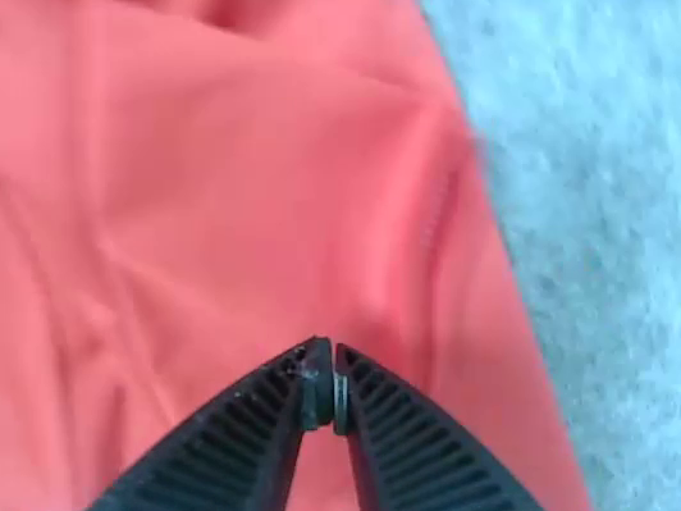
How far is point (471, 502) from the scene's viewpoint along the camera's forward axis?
83 millimetres

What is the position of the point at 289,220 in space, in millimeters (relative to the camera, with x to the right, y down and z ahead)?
(-13, -9, 145)

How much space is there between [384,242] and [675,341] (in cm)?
9.8

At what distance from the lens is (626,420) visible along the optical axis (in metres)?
0.173

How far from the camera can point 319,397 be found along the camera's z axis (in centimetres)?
11.8

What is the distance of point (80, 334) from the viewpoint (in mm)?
145

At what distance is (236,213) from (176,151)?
0.020 meters

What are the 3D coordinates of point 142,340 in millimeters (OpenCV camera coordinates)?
(-49, 21, 146)

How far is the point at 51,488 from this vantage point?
14.6 cm

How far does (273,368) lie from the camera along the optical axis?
0.120m

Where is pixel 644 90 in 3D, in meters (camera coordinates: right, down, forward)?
(0.083, -0.045, 0.154)

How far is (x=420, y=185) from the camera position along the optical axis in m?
0.144

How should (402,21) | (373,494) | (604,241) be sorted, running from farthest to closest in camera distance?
(604,241)
(402,21)
(373,494)

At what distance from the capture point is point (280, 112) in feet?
0.460

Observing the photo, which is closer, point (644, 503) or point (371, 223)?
point (371, 223)

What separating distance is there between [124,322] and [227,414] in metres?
0.054

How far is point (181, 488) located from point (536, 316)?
0.110 metres

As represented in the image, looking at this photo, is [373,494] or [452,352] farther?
[452,352]

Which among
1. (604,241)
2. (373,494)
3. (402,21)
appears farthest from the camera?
(604,241)

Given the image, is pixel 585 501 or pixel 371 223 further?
pixel 585 501

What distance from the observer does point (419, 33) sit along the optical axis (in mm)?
140

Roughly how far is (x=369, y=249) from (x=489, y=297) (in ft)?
0.118
